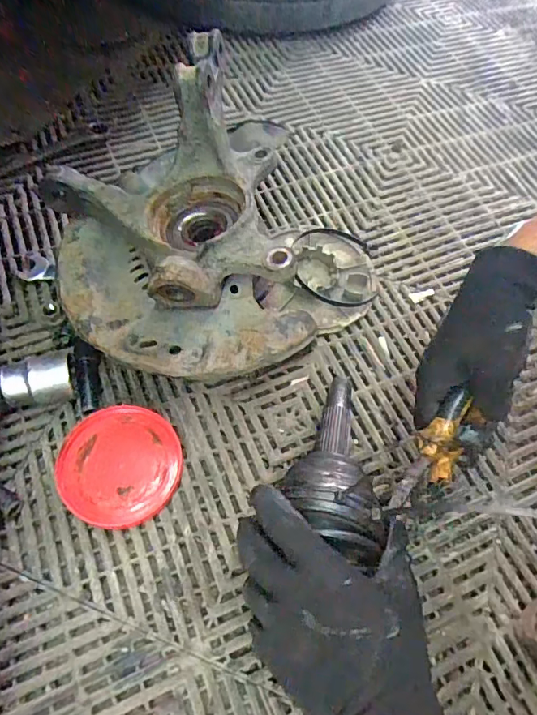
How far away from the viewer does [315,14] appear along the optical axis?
0.670 metres

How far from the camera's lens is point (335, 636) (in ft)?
0.913

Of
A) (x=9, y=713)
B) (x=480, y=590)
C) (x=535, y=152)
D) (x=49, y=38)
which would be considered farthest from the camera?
(x=535, y=152)

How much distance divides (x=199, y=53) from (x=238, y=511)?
1.329 ft

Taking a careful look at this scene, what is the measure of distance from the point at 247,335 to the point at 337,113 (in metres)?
0.423

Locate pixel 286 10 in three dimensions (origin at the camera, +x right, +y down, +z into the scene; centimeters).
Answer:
(2.5, -47.2, 65.4)

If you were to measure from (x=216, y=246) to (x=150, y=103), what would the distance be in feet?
1.144

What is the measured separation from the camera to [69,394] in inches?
16.60

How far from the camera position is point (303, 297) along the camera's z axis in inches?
19.76

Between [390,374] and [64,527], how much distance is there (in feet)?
1.073

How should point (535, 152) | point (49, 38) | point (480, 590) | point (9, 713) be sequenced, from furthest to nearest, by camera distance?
point (535, 152)
point (49, 38)
point (480, 590)
point (9, 713)

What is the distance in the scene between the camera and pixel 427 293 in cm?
52.7

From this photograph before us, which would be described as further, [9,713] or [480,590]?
[480,590]

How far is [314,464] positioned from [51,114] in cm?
54.2

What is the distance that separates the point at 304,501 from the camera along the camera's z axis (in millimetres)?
333

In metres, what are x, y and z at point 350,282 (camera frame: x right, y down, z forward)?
(0.089, -0.082, 0.523)

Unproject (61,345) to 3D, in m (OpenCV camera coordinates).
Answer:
(-0.199, -0.011, 0.461)

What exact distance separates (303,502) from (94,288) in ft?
0.821

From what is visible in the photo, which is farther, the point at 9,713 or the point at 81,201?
the point at 81,201

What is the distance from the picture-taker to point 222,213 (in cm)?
43.3

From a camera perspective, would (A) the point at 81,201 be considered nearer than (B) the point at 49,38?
Yes

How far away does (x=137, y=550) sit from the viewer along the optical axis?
1.270 feet

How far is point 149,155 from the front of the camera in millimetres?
586
